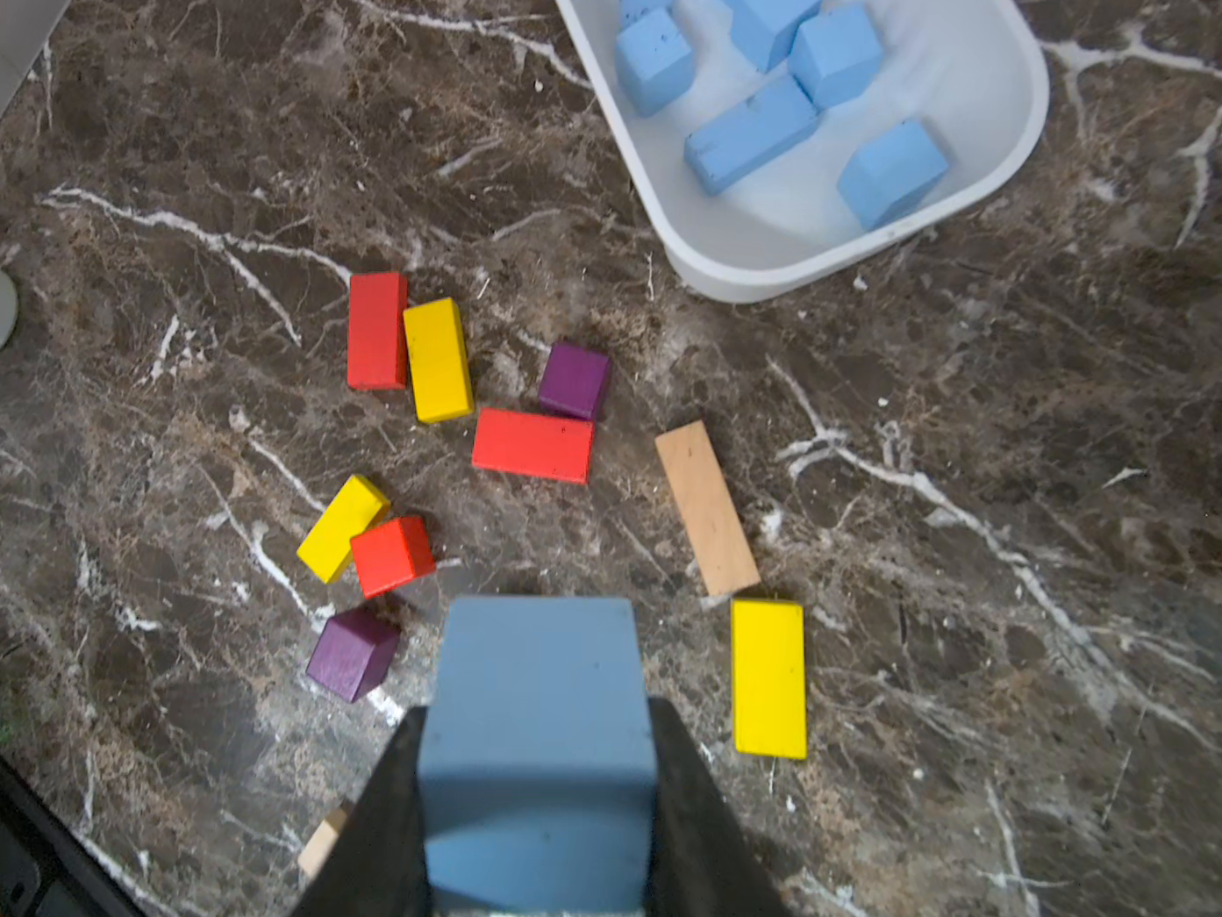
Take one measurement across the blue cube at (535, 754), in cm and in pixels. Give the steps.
Physical size ~ 3.0 cm
Endpoints: (419, 754), (655, 754)
Size in pixels = 655 - 419 = 236 px
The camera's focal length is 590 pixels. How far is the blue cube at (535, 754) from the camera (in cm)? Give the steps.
Distance from the camera = focal length * physical size / size in pixels = 590 * 3.0 / 236 = 7.5 cm
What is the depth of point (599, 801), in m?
0.073
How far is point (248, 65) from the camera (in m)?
0.392
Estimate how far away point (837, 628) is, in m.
0.276
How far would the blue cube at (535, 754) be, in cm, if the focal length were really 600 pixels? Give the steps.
Distance from the camera = focal length * physical size / size in pixels = 600 * 3.0 / 236 = 7.6 cm
